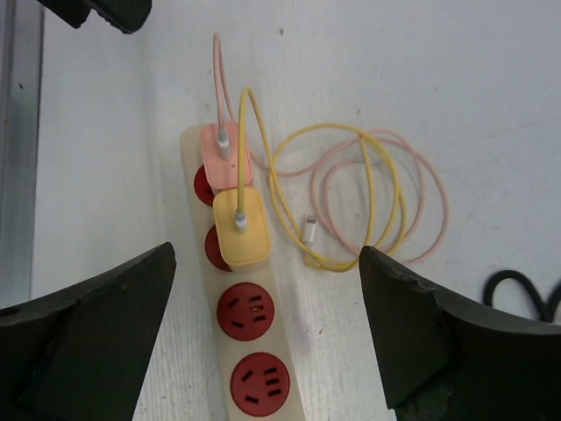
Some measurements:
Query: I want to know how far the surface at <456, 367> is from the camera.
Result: 69 mm.
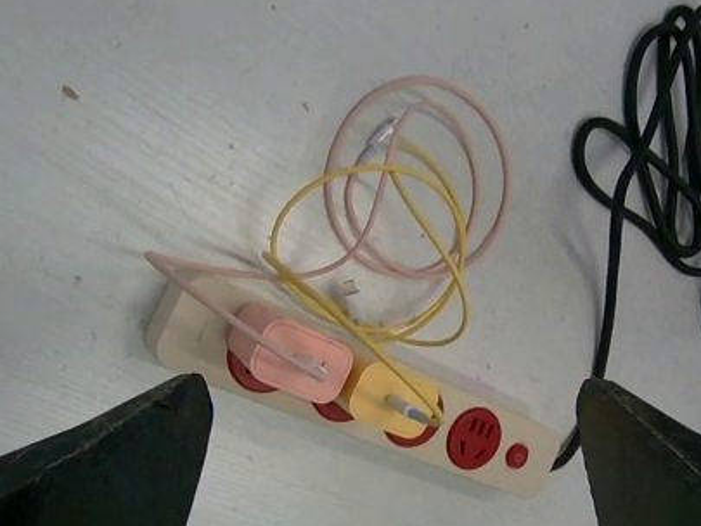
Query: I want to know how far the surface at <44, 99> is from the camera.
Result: 305 mm.
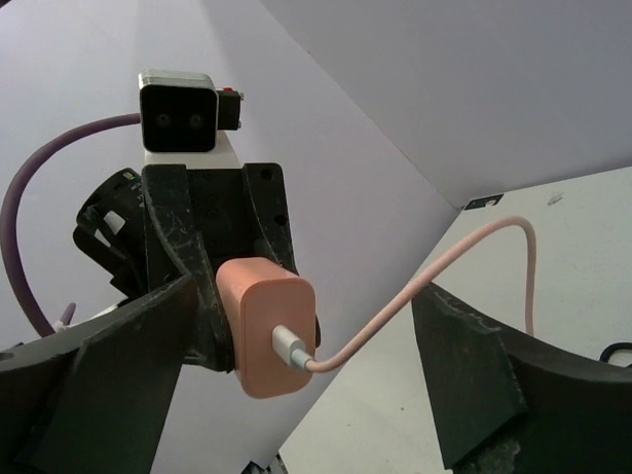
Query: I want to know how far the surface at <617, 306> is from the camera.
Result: 446 mm.
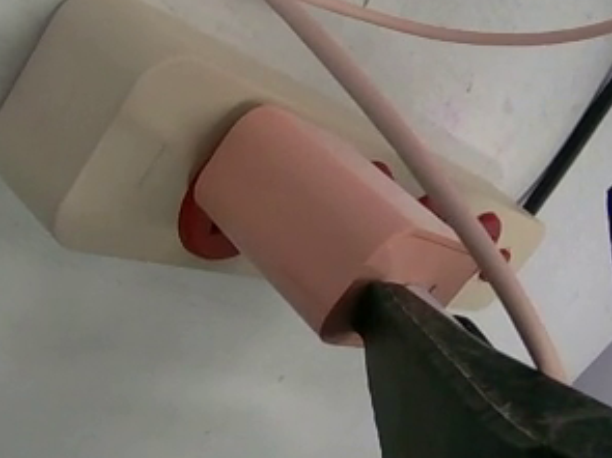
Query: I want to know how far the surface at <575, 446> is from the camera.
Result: 77 mm.
